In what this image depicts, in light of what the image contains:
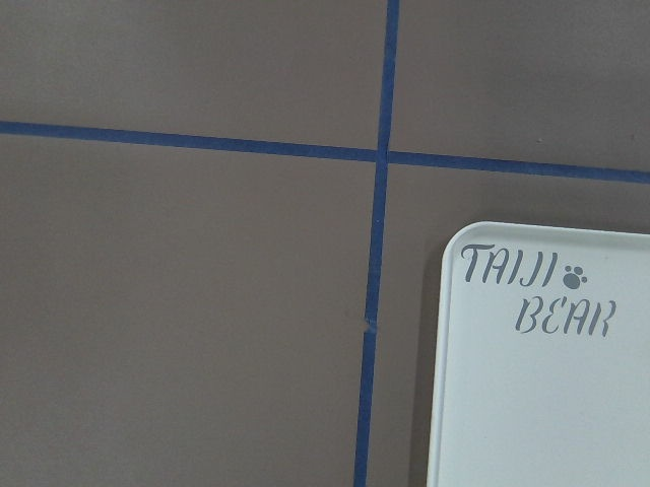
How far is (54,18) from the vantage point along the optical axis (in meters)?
0.376

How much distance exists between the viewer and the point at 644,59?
391mm

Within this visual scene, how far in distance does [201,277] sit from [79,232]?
0.333ft

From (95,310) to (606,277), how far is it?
40.7cm

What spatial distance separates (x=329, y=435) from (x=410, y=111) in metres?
0.267

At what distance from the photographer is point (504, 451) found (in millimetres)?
372

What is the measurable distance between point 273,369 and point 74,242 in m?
0.185

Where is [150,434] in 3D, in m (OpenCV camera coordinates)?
(-0.135, 0.146, 0.366)

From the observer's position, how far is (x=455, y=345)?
37.5 cm

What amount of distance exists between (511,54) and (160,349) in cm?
36.9

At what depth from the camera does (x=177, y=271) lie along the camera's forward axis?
372 mm

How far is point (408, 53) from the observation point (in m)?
0.385

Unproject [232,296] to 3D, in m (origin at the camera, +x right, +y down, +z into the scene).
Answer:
(-0.074, 0.040, 0.372)

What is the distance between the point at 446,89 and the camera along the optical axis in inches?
15.13

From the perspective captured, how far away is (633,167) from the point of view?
0.387 metres

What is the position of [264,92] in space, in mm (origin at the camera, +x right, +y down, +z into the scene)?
(-49, -123, 379)

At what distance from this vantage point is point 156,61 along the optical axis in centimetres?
37.8

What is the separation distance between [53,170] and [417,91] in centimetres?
29.7
